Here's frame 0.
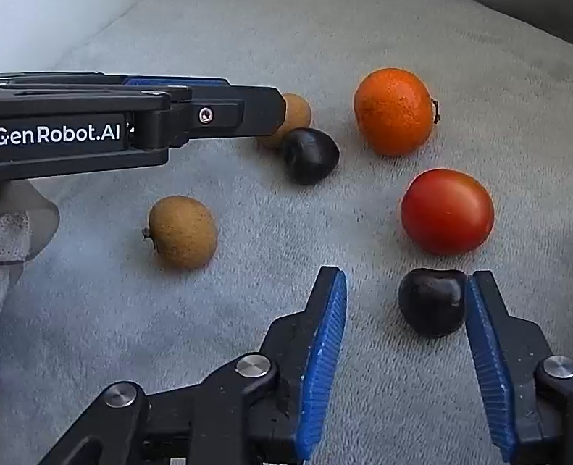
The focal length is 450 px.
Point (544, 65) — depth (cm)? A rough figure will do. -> roughly 19 centimeters
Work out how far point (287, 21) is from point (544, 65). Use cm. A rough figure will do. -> roughly 15 centimeters
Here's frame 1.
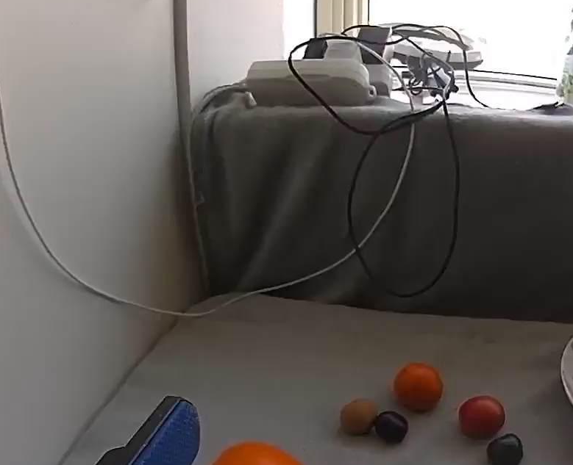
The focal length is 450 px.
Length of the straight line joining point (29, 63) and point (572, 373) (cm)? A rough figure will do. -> roughly 46 centimeters
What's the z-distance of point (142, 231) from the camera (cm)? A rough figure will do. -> roughly 42 centimeters
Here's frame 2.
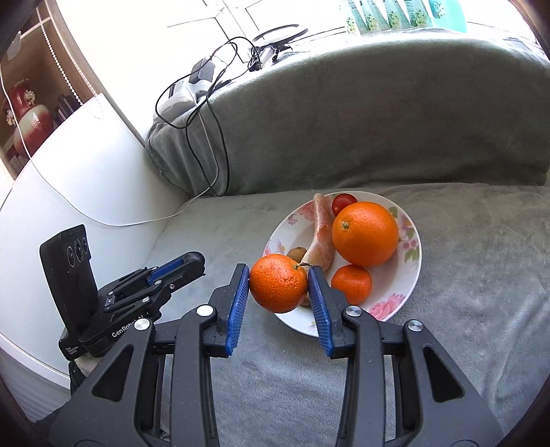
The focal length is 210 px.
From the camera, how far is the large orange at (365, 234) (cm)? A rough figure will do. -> roughly 17 centimeters
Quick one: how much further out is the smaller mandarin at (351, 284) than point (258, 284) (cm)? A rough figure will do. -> roughly 7 centimeters
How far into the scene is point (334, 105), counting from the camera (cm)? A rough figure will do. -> roughly 24 centimeters
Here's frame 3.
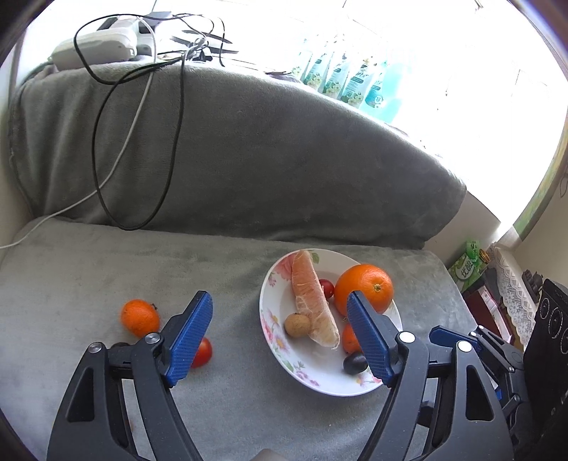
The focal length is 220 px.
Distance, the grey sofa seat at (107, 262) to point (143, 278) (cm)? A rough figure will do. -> roughly 5 centimeters
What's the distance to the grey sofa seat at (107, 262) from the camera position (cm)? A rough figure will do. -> roughly 18 centimeters
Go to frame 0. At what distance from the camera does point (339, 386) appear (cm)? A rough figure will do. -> roughly 14 centimeters
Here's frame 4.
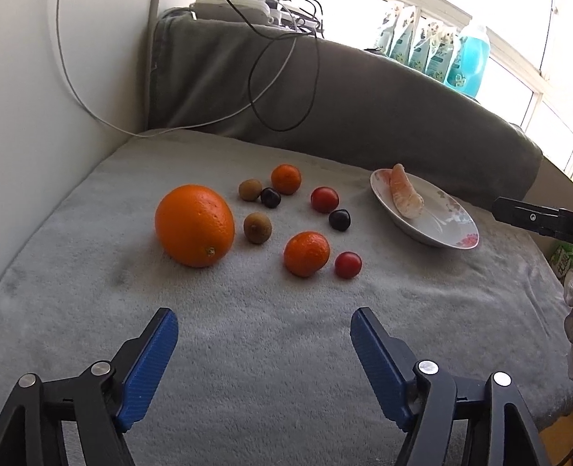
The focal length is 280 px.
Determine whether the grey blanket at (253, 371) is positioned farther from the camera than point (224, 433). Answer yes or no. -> yes
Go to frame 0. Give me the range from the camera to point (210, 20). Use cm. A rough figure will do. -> roughly 27 centimeters
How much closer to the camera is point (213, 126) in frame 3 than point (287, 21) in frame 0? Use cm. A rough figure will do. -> 6 centimeters
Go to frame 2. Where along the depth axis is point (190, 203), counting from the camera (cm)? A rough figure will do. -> roughly 51 centimeters
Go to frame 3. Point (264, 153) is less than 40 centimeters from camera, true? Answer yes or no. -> yes
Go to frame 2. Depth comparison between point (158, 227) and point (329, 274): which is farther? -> point (158, 227)
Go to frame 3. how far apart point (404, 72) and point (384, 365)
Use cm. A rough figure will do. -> roughly 71 centimeters
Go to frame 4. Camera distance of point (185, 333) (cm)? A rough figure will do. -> roughly 17 centimeters
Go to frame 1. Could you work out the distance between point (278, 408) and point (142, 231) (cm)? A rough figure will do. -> roughly 21 centimeters
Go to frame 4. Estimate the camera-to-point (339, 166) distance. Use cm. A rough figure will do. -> roughly 44 centimeters
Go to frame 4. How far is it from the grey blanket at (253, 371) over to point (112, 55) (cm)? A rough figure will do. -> roughly 40 centimeters
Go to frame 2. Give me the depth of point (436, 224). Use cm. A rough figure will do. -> roughly 20 centimeters
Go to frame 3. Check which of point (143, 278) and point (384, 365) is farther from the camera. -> point (143, 278)
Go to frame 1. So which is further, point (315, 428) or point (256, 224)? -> point (256, 224)
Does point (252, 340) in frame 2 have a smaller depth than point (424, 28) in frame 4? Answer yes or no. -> yes
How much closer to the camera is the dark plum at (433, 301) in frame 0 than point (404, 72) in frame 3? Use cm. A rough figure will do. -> 28 centimeters
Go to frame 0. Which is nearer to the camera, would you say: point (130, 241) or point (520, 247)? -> point (520, 247)
